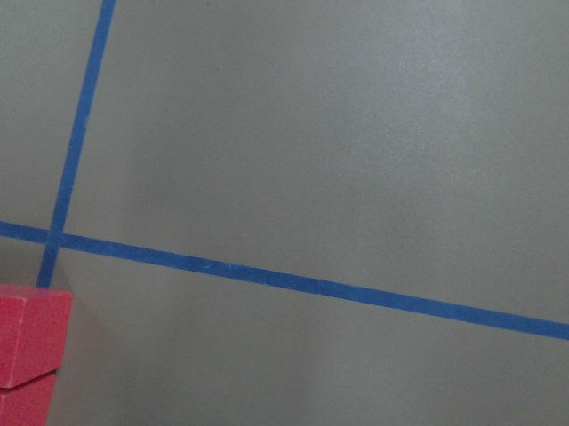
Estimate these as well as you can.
Please give distance of the surface at 466,296 from the surface at 381,93. Answer in a sentence. The distance from the surface at 466,296 to the surface at 381,93 is 0.147 m.
How far away from the viewer does the surface at 212,51 sit? Answer in a sentence. From where the picture was taken, the surface at 212,51 is about 0.295 m away.
Please tell me the depth of the surface at 92,120 as seen from the camera. Answer in a sentence. The range from the camera to the surface at 92,120 is 0.294 m.
depth from camera for the surface at 459,358
Answer in a sentence. The range from the camera to the surface at 459,358 is 0.261 m.
What is the depth value of the surface at 197,154? Answer in a sentence. The depth of the surface at 197,154 is 0.286 m.
How far away does the surface at 282,43 sit from the point where this was shot? Answer in a sentence. The surface at 282,43 sits 0.293 m from the camera.
